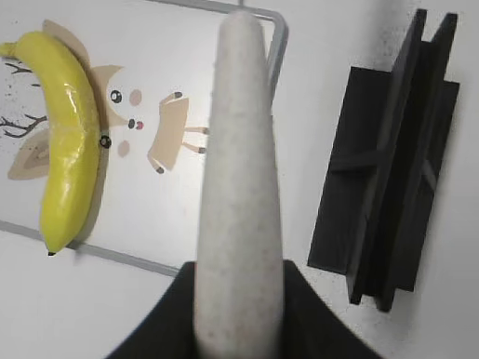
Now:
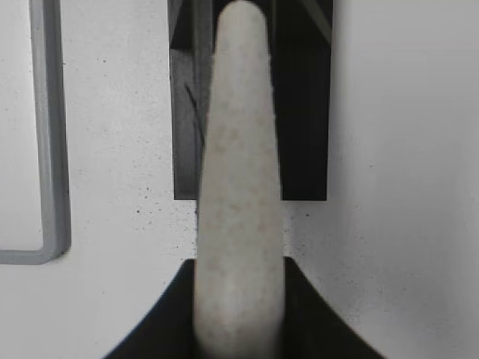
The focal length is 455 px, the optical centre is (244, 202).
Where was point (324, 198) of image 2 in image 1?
[411, 290]
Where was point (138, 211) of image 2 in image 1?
hidden
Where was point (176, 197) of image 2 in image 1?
[308, 265]
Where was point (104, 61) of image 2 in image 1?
[284, 170]
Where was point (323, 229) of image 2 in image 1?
[406, 312]
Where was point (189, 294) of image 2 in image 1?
on the gripper
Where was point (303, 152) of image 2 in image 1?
[403, 255]
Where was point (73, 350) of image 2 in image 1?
hidden
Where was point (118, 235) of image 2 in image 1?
hidden
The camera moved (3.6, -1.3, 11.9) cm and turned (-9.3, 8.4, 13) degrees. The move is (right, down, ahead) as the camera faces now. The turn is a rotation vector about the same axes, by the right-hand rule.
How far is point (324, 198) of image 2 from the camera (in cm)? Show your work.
Same point in image 1: (411, 290)
Lens distortion: small
With the camera's turn undone = (411, 290) rotated by (9.3, -8.4, -13) degrees = (344, 183)
Shift in x = 344 - 324 = 20 px
Pixels from centre = 344 - 244 = 100 px
Depth = (focal length · move right - pixels from centre · move ahead) / shift = (455 · 3.6 - 100 · 11.9) / 20 = (1638 - 1190) / 20 = 448 / 20 = 22.4 cm
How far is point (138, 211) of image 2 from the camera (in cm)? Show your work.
Same point in image 1: hidden, so can't triangulate
Depth ≈ 23.9 cm
